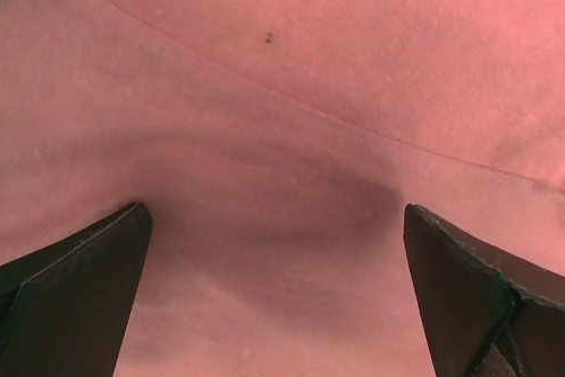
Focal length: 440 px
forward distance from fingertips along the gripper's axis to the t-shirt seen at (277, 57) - 36 mm
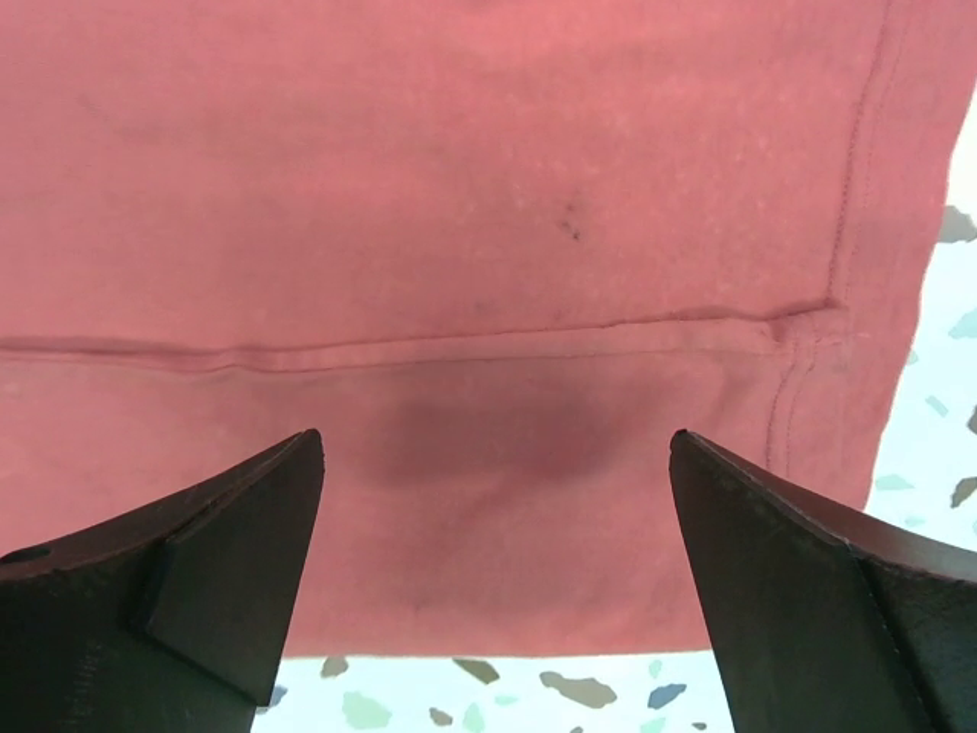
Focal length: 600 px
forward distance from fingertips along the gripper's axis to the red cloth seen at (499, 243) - 60 mm
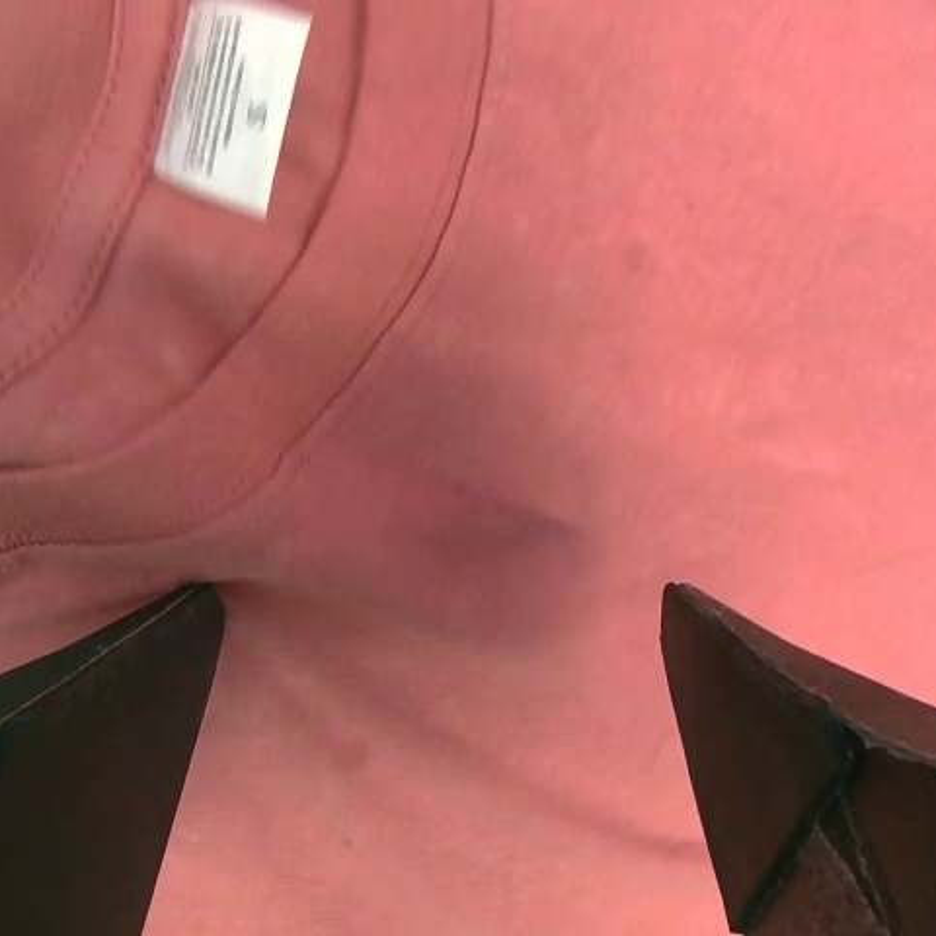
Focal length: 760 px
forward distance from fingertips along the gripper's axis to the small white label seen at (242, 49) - 56 mm
